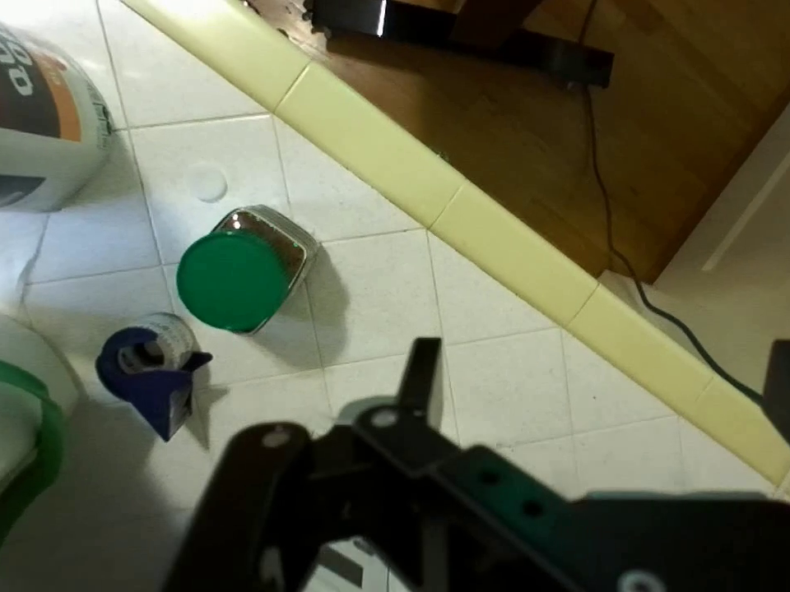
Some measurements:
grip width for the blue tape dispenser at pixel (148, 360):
3.1 inches
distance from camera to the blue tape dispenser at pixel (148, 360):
19.5 inches
